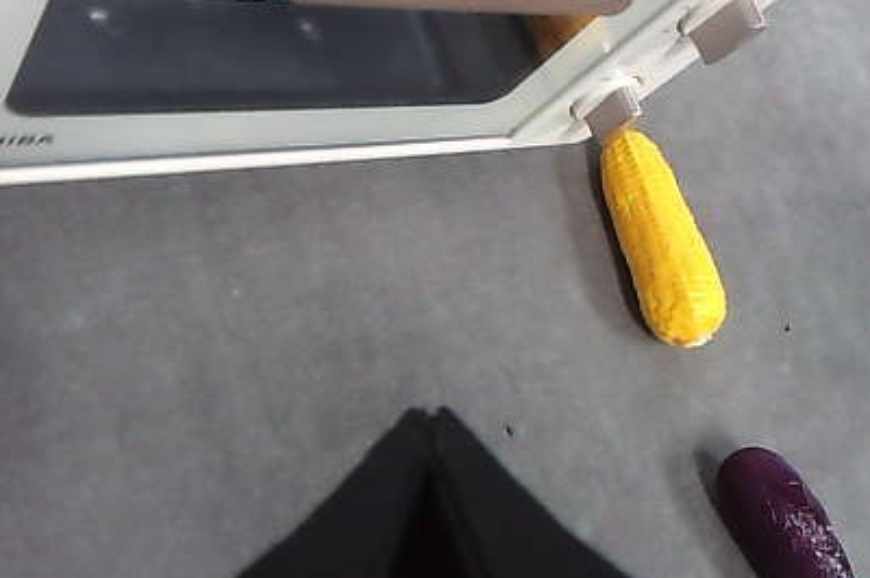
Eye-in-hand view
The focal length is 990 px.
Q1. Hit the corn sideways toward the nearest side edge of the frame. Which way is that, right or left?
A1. right

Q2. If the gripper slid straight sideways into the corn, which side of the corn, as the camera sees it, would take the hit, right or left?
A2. left

